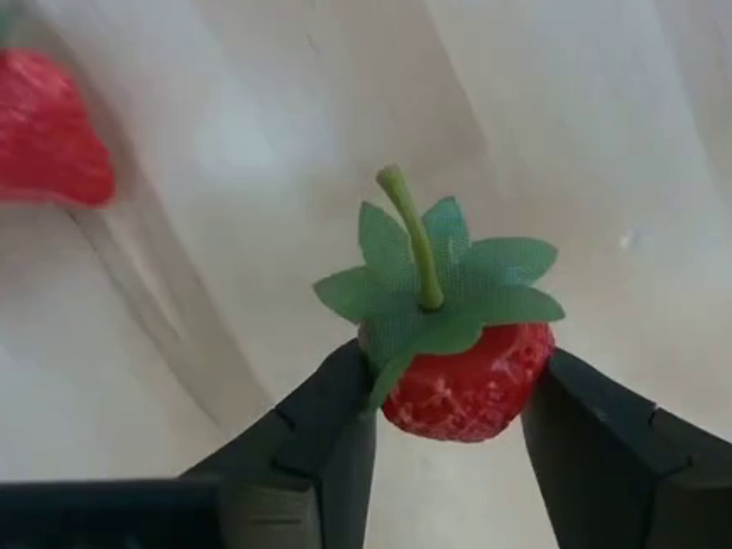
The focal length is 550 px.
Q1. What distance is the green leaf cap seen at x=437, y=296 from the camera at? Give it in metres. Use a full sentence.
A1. Seen from the camera, the green leaf cap seen at x=437, y=296 lies at a depth of 0.089 metres.

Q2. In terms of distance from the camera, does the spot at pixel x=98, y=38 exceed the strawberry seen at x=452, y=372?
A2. yes

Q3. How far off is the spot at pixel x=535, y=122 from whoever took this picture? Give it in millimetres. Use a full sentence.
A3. Seen from the camera, the spot at pixel x=535, y=122 lies at a depth of 119 millimetres.

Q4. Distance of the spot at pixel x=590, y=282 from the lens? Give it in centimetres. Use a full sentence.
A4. Seen from the camera, the spot at pixel x=590, y=282 lies at a depth of 12.8 centimetres.

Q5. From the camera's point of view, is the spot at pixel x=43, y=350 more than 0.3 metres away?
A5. no

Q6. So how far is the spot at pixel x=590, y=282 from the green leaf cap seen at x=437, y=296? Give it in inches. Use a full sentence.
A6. The spot at pixel x=590, y=282 and the green leaf cap seen at x=437, y=296 are 2.2 inches apart.

